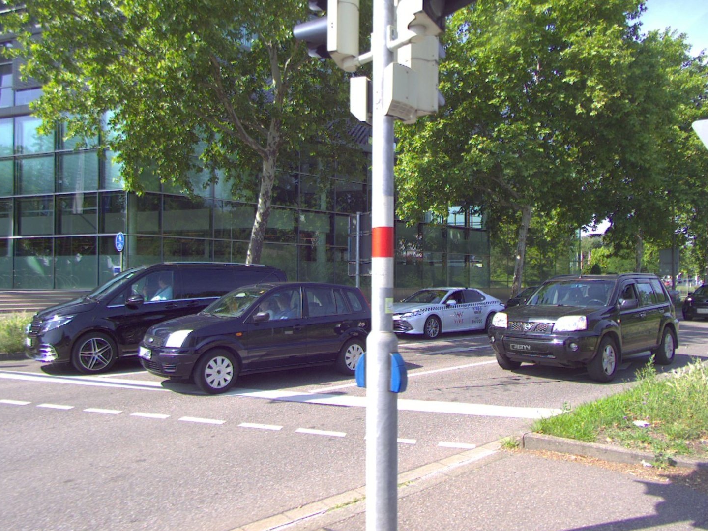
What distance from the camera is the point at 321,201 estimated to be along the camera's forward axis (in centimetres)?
3353

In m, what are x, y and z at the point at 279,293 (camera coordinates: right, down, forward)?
(-1.23, 0.45, 7.83)

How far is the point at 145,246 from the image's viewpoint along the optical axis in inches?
2489

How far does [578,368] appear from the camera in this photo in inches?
321

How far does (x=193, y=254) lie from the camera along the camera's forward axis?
2133 inches

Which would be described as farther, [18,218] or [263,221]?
[18,218]

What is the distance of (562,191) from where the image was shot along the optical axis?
29.1m

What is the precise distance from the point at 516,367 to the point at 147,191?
2397cm

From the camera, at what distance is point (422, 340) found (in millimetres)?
11862

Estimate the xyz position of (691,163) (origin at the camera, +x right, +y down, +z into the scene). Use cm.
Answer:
(1969, -572, 3034)

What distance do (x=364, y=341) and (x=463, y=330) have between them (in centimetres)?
683

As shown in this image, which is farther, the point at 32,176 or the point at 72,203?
the point at 32,176

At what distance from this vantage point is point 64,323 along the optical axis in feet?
25.1

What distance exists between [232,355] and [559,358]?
16.4 ft

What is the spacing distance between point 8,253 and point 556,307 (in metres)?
42.0

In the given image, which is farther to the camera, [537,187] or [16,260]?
[16,260]

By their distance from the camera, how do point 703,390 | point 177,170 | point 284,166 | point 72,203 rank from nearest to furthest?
point 703,390
point 177,170
point 284,166
point 72,203

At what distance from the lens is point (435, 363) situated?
8.64 m

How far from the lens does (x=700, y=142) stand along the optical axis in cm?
549

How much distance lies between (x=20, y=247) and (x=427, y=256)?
1423 inches

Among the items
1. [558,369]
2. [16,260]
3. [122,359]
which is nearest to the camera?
[558,369]

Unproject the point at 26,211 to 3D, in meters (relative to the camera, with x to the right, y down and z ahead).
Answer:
(-29.87, -4.74, 41.99)

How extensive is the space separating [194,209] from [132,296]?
81.5ft
